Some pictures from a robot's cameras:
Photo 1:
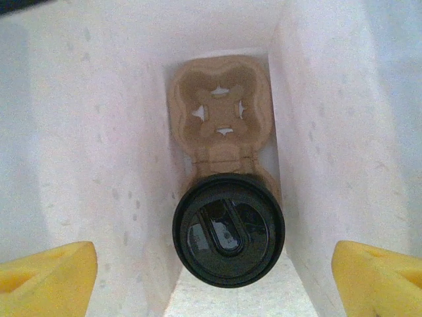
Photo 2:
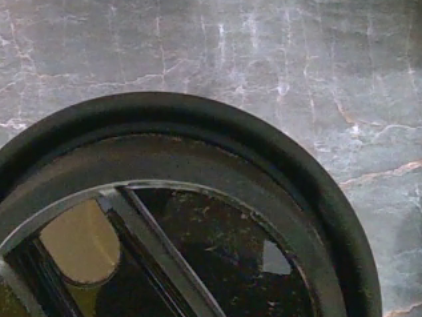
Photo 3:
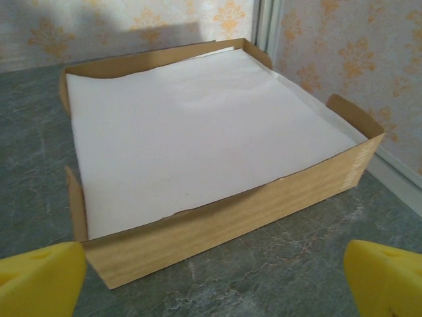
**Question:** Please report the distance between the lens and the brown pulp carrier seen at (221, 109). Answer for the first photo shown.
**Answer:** Approximately 29.4cm

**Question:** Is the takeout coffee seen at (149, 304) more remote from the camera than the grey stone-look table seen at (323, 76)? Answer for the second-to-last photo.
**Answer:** Nope

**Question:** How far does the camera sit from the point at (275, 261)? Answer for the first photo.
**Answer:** Approximately 18.6cm

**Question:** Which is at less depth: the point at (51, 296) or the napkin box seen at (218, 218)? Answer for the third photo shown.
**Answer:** The point at (51, 296)

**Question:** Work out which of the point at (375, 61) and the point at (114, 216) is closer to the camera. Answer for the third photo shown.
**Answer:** The point at (114, 216)

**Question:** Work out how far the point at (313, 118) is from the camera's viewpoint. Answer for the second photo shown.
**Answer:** Approximately 22.6cm

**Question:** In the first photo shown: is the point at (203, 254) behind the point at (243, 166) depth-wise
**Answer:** Nope

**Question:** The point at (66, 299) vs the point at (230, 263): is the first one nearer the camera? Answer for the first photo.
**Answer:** Yep

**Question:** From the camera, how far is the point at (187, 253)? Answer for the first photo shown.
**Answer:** Approximately 19.3cm

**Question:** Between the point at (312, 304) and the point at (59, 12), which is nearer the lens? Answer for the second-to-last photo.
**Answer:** The point at (312, 304)

